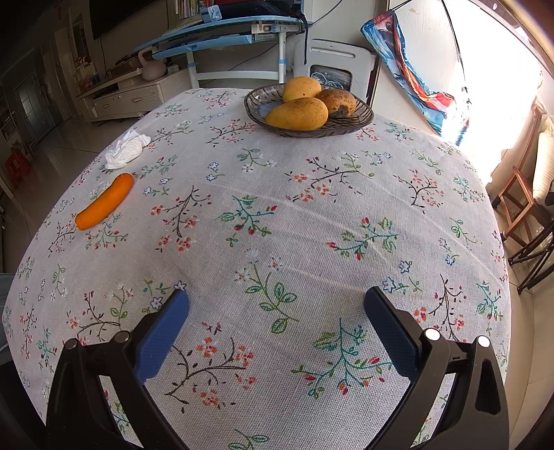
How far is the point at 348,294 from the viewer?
0.362 feet

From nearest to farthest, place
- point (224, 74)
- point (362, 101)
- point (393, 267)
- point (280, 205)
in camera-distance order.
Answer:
1. point (393, 267)
2. point (280, 205)
3. point (362, 101)
4. point (224, 74)

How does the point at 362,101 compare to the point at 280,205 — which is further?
the point at 362,101

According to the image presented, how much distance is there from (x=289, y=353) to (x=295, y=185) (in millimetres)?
115

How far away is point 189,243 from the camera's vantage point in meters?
0.130

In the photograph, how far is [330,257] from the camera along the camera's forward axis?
124mm

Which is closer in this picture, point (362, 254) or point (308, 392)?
point (308, 392)

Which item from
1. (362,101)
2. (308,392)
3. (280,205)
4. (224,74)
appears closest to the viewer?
(308,392)

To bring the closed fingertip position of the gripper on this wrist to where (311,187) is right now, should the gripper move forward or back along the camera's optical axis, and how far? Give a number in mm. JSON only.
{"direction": "forward", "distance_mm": 27}

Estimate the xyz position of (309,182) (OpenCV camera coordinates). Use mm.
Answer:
(24, -38, 159)

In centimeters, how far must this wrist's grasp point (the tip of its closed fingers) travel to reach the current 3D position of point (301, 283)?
2.0

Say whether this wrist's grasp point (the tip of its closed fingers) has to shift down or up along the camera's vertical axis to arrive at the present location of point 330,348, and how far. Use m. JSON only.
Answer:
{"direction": "down", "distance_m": 0.022}

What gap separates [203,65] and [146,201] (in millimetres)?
1415

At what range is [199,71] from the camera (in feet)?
3.394

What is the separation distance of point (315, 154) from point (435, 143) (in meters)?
0.179

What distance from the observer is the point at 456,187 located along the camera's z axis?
6.26 inches

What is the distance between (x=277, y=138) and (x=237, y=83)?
1.282 m

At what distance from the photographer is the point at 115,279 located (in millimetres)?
113

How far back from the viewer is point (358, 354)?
9.1 cm

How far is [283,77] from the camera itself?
84.5 centimetres

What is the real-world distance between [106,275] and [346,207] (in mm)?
181

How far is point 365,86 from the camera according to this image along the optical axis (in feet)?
2.362

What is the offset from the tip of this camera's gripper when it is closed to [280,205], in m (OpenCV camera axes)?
(0.001, -0.055, 0.017)

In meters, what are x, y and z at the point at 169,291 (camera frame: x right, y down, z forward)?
(-0.064, 0.035, 0.112)

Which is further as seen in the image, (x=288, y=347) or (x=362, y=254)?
(x=362, y=254)

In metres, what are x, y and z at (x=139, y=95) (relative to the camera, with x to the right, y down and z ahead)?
(-0.908, -0.903, 0.966)

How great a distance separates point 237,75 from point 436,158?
114.5 cm
